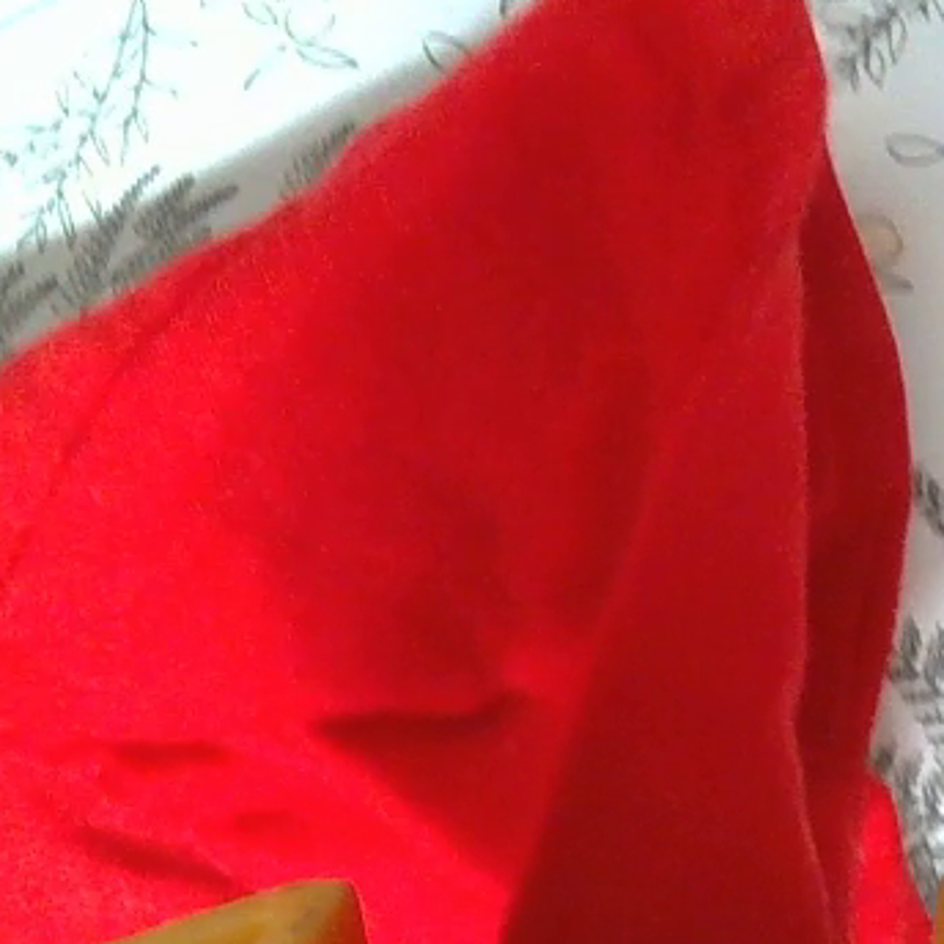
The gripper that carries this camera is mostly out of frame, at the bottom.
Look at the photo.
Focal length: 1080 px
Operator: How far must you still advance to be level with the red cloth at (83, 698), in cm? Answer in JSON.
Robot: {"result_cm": 3.7}
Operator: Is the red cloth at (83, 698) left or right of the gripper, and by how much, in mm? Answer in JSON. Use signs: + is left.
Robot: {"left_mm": 67}
